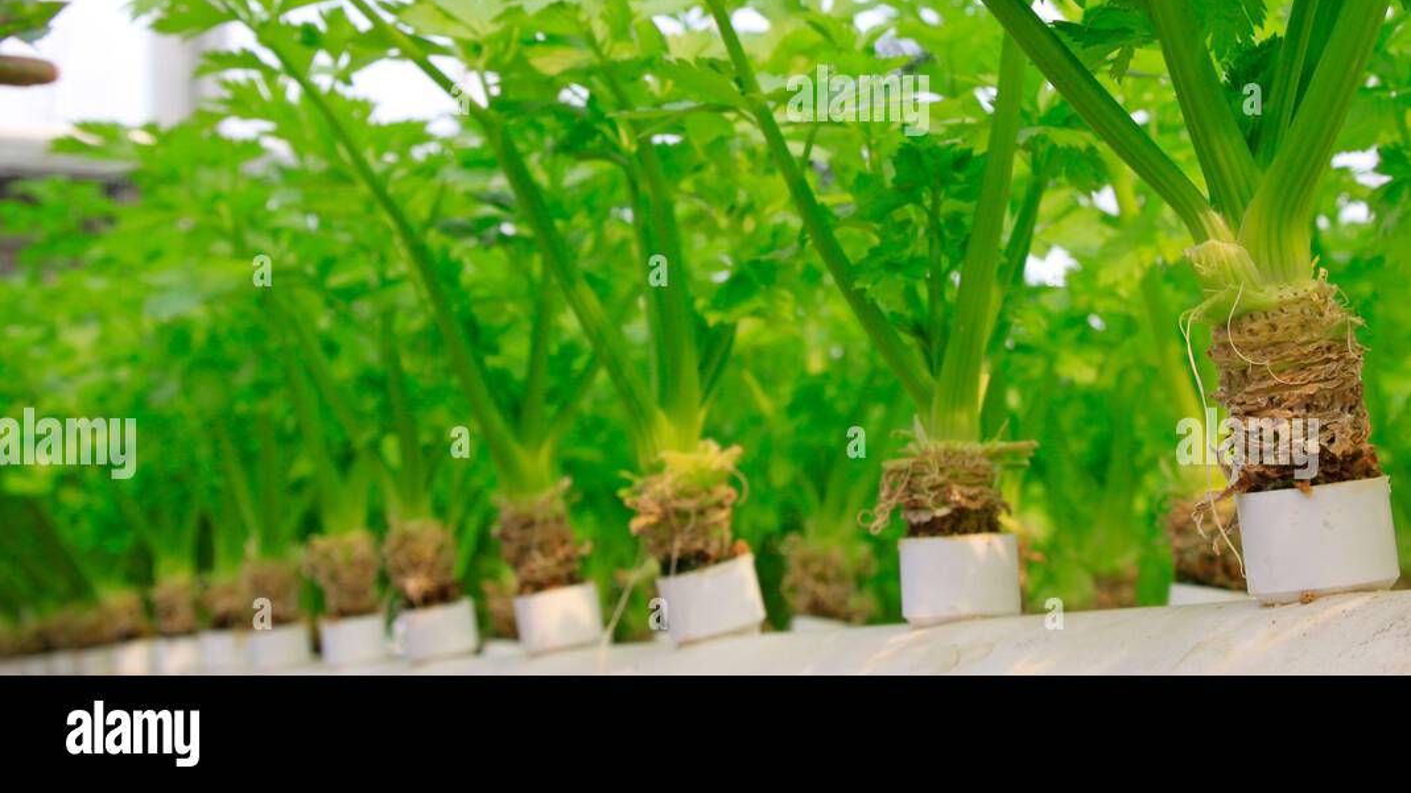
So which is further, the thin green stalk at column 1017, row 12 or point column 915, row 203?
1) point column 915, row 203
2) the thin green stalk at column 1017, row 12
1) point column 915, row 203
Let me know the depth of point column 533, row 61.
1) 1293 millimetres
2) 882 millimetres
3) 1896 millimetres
2) 882 millimetres
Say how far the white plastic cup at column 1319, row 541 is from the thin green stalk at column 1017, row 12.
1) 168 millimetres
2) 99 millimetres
1) 168 millimetres
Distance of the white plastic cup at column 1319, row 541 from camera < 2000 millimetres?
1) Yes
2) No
1) Yes
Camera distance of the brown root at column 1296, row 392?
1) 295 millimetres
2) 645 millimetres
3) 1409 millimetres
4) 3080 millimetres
2) 645 millimetres
